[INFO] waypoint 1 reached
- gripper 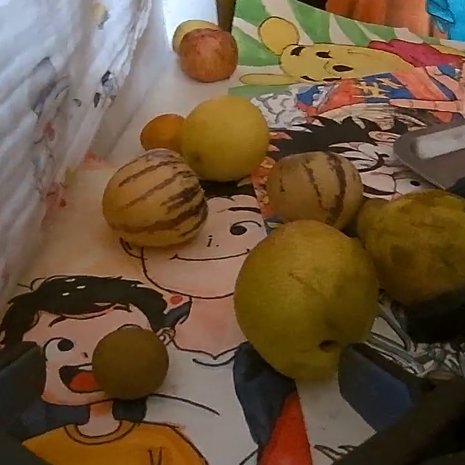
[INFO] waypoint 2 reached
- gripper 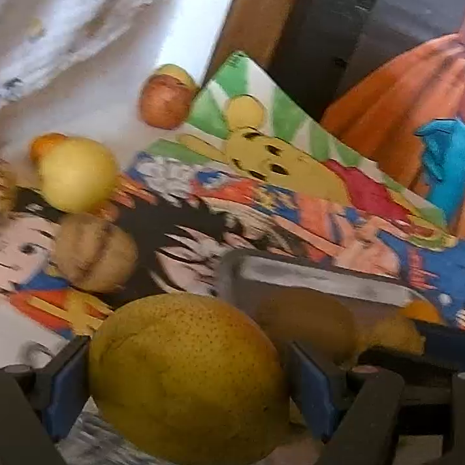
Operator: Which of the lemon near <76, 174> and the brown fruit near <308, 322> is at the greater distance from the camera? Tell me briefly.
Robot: The more distant is the lemon.
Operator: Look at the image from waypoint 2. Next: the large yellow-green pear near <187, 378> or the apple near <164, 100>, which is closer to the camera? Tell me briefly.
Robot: The large yellow-green pear is closer to the camera.
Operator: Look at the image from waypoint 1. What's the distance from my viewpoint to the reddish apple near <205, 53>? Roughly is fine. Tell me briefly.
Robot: I'd estimate 490 millimetres.
